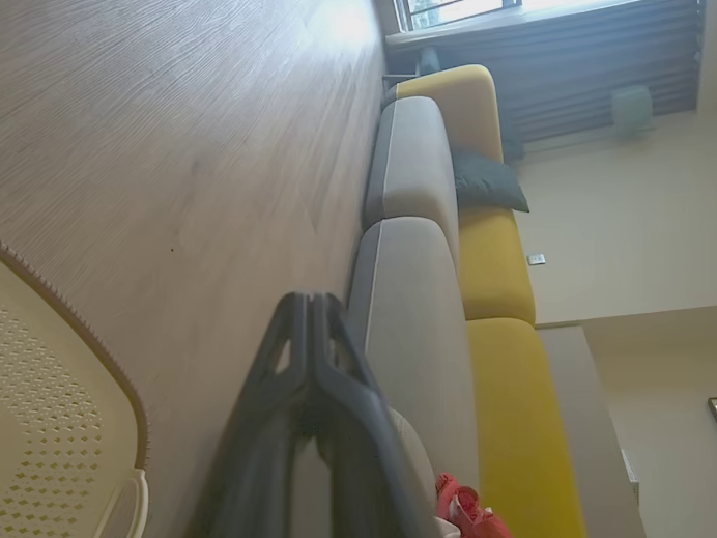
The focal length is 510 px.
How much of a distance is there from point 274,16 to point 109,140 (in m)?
0.933

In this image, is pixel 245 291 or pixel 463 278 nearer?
pixel 245 291

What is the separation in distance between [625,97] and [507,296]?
2382mm

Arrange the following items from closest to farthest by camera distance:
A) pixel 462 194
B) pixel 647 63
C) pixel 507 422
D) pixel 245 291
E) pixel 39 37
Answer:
pixel 39 37 < pixel 245 291 < pixel 507 422 < pixel 462 194 < pixel 647 63

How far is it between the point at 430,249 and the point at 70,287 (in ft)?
4.380

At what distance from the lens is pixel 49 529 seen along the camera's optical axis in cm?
44.1

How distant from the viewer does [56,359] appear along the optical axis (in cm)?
44.1

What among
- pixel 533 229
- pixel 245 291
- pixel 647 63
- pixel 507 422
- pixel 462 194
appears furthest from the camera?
pixel 647 63

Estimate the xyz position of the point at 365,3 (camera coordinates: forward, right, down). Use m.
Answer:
(2.981, 0.036, -1.606)

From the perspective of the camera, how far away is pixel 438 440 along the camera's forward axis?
3.992ft

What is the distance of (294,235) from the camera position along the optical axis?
4.486ft

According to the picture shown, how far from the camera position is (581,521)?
1.739 m

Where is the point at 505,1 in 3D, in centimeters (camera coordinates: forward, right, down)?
(382.2, 111.1, -204.4)

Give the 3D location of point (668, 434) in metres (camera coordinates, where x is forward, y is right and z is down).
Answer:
(2.536, 1.480, 0.793)

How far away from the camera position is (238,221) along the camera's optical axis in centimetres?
106.3

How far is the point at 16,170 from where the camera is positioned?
548mm

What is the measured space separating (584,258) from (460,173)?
33.28 inches

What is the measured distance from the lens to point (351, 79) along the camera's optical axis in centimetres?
232.5

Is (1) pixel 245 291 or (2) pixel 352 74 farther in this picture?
(2) pixel 352 74

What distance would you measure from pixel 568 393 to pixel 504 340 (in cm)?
51.5

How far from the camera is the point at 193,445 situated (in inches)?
31.36

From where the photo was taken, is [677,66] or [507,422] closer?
[507,422]

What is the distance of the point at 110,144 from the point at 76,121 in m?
0.065
